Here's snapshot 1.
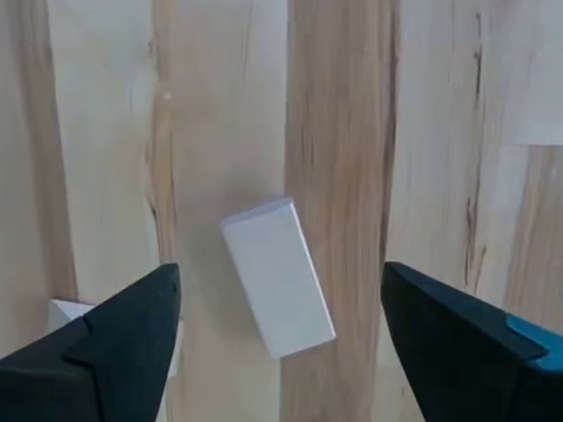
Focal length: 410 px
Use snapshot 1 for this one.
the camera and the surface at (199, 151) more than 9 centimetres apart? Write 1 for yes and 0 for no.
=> 1
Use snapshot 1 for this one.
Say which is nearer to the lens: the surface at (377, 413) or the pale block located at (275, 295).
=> the pale block located at (275, 295)
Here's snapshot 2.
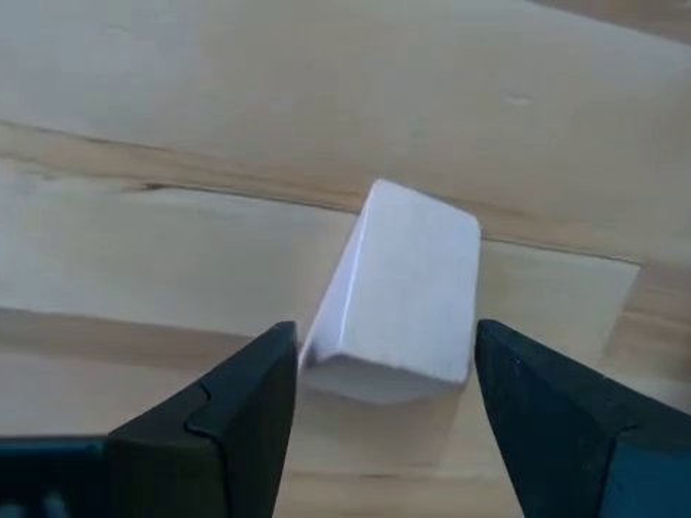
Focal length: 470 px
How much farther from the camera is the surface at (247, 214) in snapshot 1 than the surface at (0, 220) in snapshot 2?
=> 6 centimetres
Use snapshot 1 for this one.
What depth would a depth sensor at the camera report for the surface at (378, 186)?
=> 17 centimetres
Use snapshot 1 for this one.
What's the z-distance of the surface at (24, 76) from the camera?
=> 14 centimetres
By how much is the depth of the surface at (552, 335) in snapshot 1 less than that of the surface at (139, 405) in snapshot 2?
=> 5 centimetres
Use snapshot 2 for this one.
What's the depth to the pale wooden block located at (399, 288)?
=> 10 centimetres
